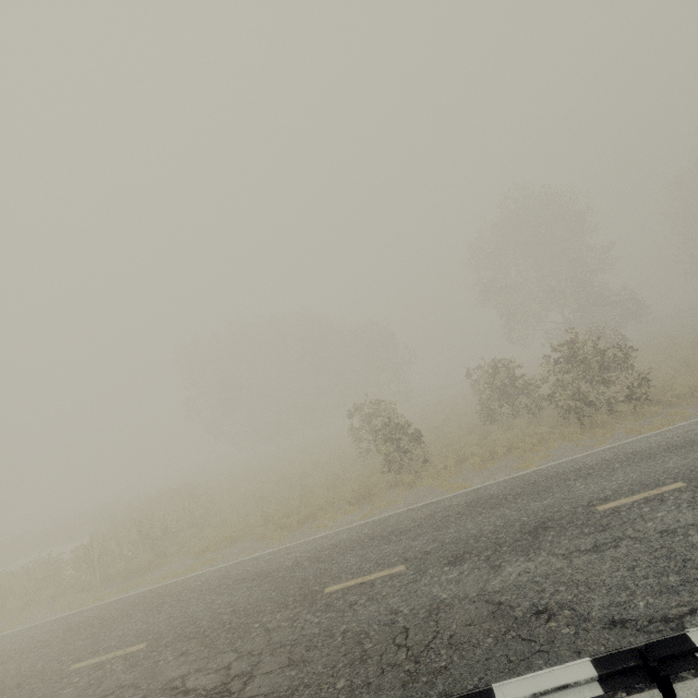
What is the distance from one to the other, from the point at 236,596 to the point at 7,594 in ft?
47.0

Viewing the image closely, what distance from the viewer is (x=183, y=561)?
13.3 metres

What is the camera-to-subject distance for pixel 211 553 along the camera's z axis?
43.2 feet

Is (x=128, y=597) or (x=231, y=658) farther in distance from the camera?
(x=128, y=597)

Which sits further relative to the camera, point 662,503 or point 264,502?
point 264,502

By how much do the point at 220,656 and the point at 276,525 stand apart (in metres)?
7.08

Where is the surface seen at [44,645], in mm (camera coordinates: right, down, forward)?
(-8072, 7841, 9242)

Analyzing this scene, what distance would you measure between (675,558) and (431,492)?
24.2 ft

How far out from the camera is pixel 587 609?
15.8ft

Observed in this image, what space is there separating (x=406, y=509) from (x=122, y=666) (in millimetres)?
7443

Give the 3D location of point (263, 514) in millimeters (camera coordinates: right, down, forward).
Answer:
(-3718, 7176, 15156)

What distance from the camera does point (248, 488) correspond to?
2331 centimetres

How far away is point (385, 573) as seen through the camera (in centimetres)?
727

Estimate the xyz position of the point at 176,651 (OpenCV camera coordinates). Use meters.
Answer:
(-3.42, 6.00, 6.91)

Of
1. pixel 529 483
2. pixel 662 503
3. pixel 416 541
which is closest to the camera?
pixel 662 503

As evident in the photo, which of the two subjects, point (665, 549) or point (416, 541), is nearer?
point (665, 549)

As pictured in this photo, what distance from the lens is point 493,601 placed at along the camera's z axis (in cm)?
549

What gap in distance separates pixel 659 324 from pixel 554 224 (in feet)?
83.1

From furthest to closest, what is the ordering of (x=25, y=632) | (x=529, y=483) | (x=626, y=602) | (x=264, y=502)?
(x=264, y=502), (x=25, y=632), (x=529, y=483), (x=626, y=602)

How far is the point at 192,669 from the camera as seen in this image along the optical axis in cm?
622
